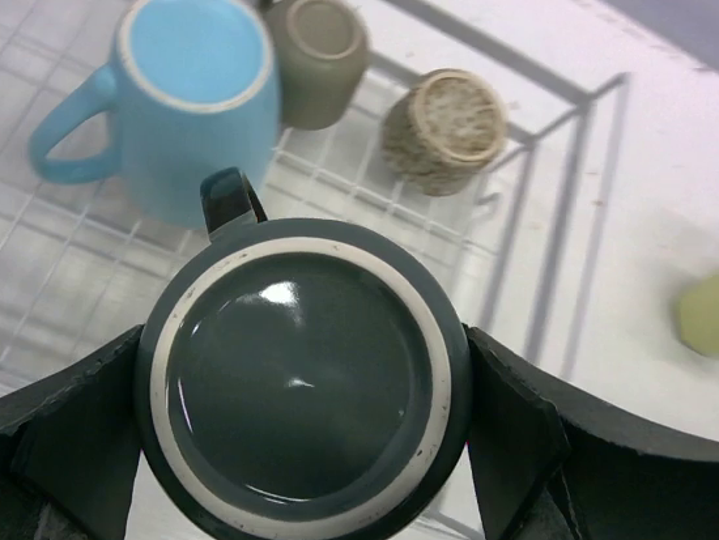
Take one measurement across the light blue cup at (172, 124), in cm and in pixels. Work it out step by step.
Real size ~ 9.3 cm
Edge pixels: (126, 184), (257, 16)
Apparent size = sqrt((257 - 126)**2 + (184 - 16)**2) = 213 px
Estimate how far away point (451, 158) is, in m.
0.29
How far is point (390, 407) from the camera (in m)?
0.12
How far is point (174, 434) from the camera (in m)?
0.11
